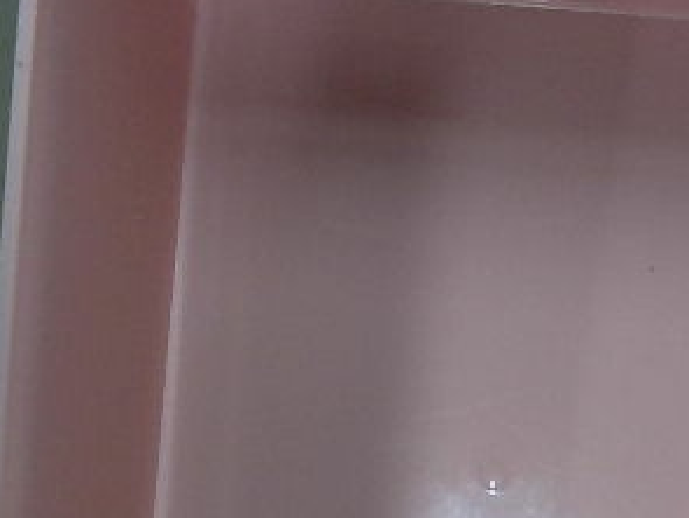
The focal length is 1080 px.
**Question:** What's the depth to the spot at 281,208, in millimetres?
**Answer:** About 352 mm.

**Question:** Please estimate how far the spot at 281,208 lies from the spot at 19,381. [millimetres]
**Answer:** About 111 mm.

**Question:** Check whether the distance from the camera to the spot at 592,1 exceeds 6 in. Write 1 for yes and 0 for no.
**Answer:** 1

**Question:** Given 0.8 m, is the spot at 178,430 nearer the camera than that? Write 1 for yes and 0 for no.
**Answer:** 1

